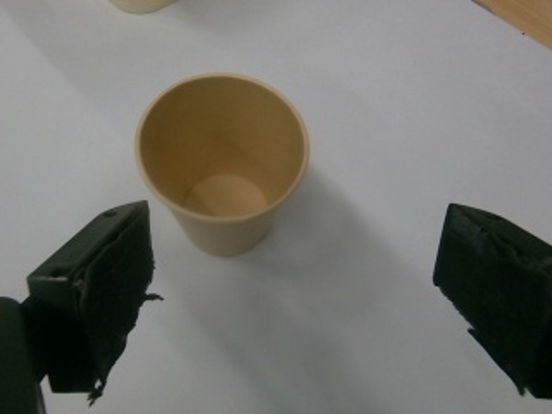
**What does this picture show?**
It shows a tan cup on a white surface, with a gripper's two dark fingers at the sides of the view.

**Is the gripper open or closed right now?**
It's open.

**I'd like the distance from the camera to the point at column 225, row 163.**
0.228 m

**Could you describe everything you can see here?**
An empty tan cup stands upright on a plain white surface, casting a soft shadow to its lower right. Two dark, worn gripper fingers reach in from the left and right sides. A bit of a pale, rounded object shows at the top edge, and a strip of something wood-coloured is in the top right corner.

